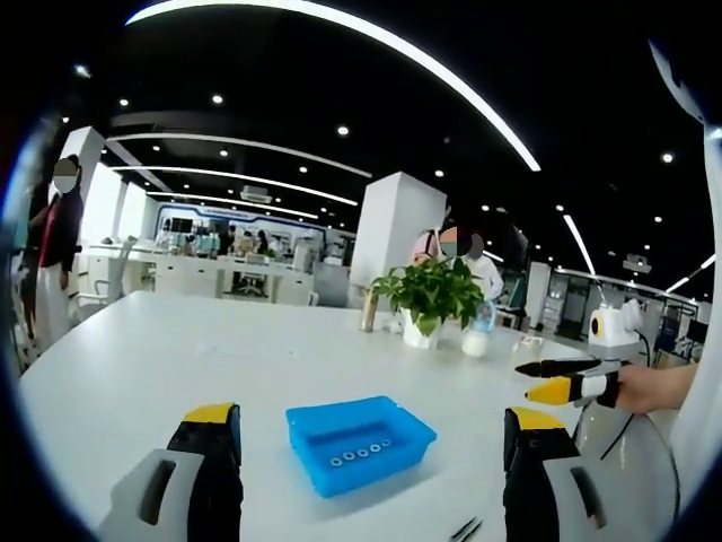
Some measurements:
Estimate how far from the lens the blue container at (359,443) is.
approx. 30 cm
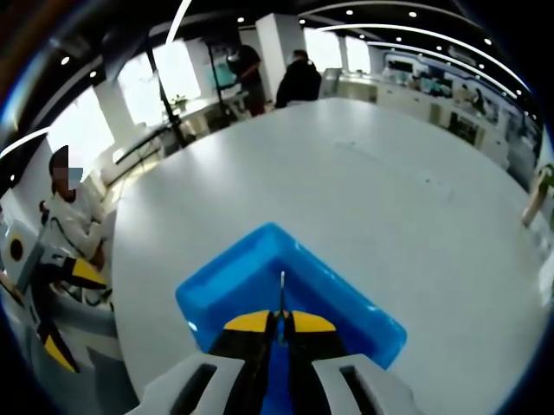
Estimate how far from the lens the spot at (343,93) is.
approx. 247 cm
